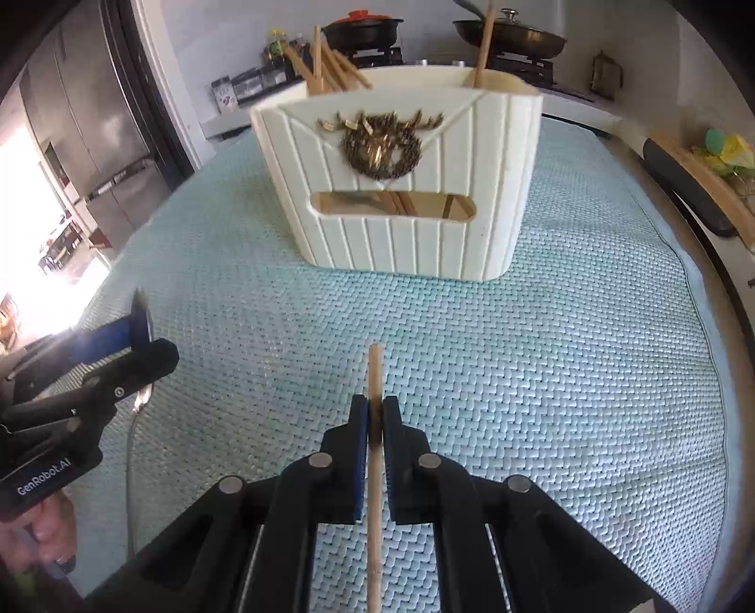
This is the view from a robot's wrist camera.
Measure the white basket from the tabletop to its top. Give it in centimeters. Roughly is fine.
12 cm

